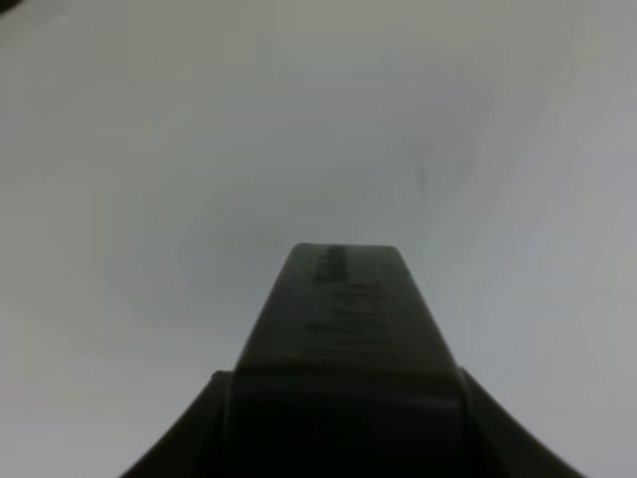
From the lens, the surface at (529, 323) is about 240 mm away.
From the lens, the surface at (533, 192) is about 233 mm away.
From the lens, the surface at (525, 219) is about 234 mm away.
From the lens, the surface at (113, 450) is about 256 mm away.
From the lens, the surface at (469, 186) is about 234 mm away.
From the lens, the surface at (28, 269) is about 247 mm away.
